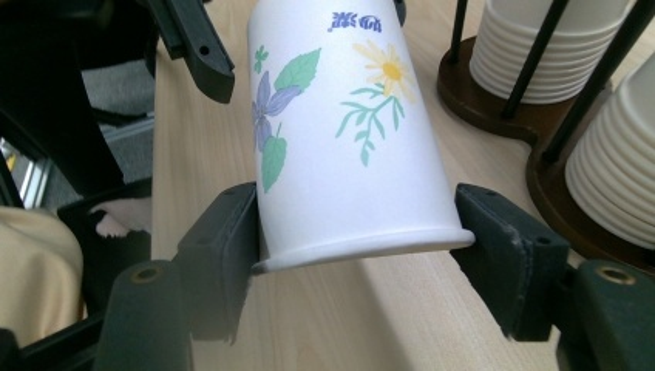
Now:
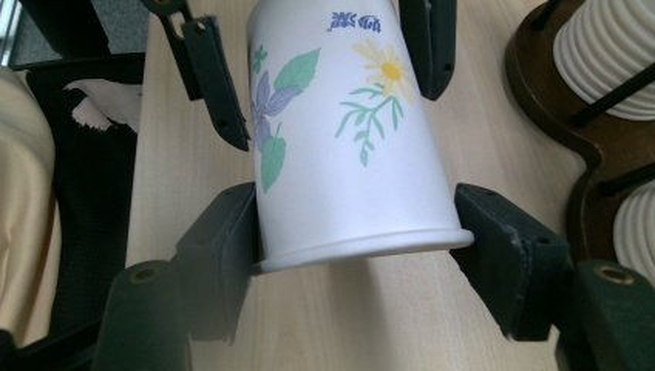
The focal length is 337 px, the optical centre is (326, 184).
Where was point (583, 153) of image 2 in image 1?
[523, 138]
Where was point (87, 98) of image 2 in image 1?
[108, 214]
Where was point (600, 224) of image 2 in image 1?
[554, 184]
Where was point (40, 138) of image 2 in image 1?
[72, 251]
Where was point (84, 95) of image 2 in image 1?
[105, 212]
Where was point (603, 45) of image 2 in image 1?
[498, 56]
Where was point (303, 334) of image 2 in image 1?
[323, 346]
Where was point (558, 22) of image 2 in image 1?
[467, 54]
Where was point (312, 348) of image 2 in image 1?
[334, 357]
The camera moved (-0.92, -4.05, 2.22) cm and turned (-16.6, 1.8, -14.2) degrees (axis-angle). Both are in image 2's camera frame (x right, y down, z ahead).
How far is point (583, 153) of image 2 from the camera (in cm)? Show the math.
Same point in image 1: (523, 138)
Lens distortion: small
Corrected for the turn = (523, 138) rotated by (16.6, -1.8, 14.2) degrees = (539, 87)
Shift in y = 87 - 153 = -66 px
Pixels from centre = 87 - 184 = -97 px
Depth = (focal length * move down - pixels from centre * move ahead) / shift = (337 * (-4.05) - (-97) * 2.22) / (-66) = (-1364.85 - (-215.34)) / (-66) = -1149.51 / (-66) = 17.4 cm
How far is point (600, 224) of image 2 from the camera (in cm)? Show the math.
Same point in image 1: (554, 184)
Lens distortion: small
Corrected for the turn = (554, 184) rotated by (16.6, -1.8, 14.2) degrees = (548, 142)
Shift in y = 142 - 224 = -82 px
Pixels from centre = 142 - 184 = -42 px
Depth = (focal length * move down - pixels from centre * move ahead) / shift = (337 * (-4.05) - (-42) * 2.22) / (-82) = (-1364.85 - (-93.24)) / (-82) = -1271.61 / (-82) = 15.5 cm
